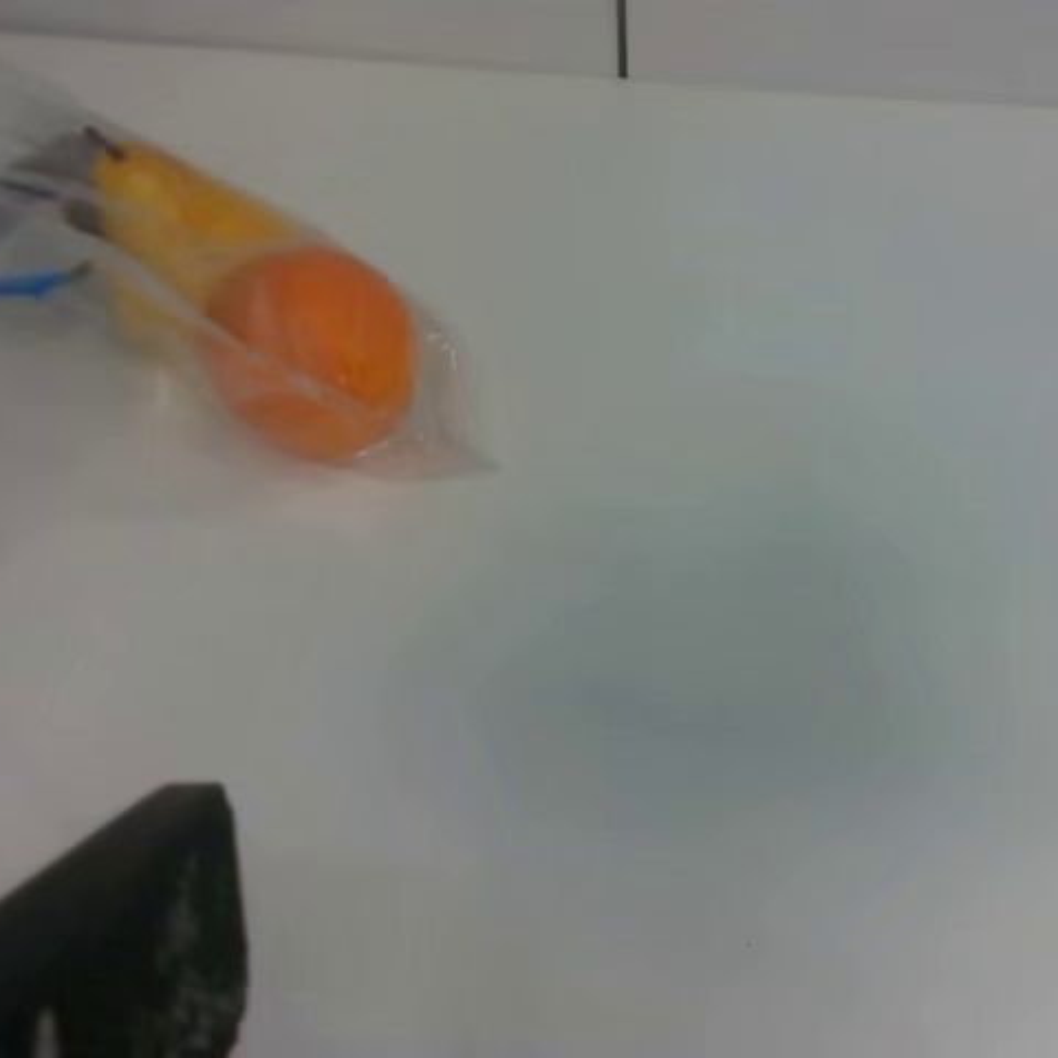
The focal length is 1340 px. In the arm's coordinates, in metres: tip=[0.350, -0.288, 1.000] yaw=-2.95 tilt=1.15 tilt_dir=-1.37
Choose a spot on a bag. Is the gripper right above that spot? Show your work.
Bag: at (232, 309)
Where the gripper would land: below the image
Gap right in the image ≈ -0.152 m
Gap up in the image ≈ 0.330 m
Image right, in the arm's axes = (cos(yaw), sin(yaw)) = (cos(-2.95), sin(-2.95)) = (-0.982, -0.190)
Image up, in the arm's axes = (-sin(yaw), cos(yaw)) = (0.190, -0.982)
Move = gap right * image right + gap up * image up = -0.152 * (-0.982, -0.190) + 0.330 * (0.190, -0.982) = (0.212, -0.295) m
Target = tip + move = (0.350, -0.288) + (0.212, -0.295) = (0.562, -0.583) m
Length of the move = sqrt(0.212^2 + (-0.295)^2) = 0.363 m
Lined up (within 0.02 m)? 0.363 >= 0.02, so no
